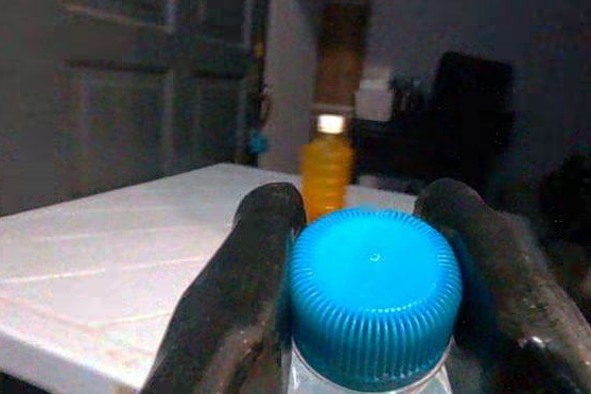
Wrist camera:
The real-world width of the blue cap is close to 3 cm.
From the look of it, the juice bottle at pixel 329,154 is 54 cm from the camera.
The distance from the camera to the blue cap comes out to 7 cm.
